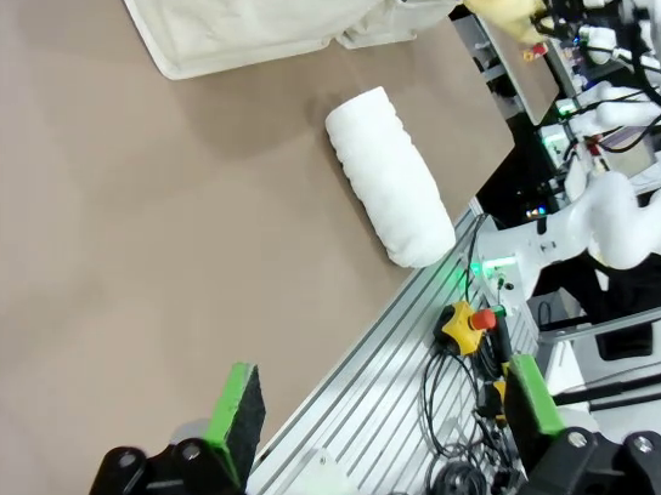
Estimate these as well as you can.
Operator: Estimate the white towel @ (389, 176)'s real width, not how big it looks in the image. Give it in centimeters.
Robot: about 8.5 centimeters
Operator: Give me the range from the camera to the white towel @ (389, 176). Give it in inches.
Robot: about 19.0 inches
